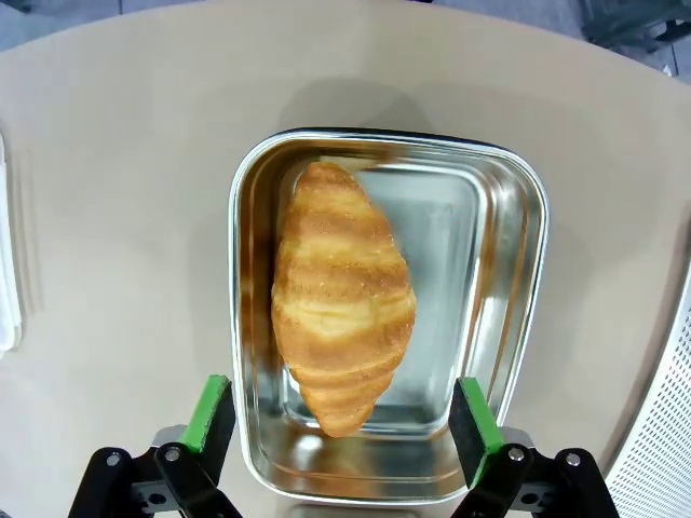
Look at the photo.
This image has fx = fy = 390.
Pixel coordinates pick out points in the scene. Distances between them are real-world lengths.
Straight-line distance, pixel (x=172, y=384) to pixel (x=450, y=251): 0.197 m.
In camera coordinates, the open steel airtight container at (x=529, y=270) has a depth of 0.151 m.
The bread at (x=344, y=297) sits 0.164 m from the camera.
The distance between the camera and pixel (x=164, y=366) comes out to 0.234 m.
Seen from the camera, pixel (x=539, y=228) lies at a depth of 0.141 m.
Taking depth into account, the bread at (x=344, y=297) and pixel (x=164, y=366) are 0.149 m apart.
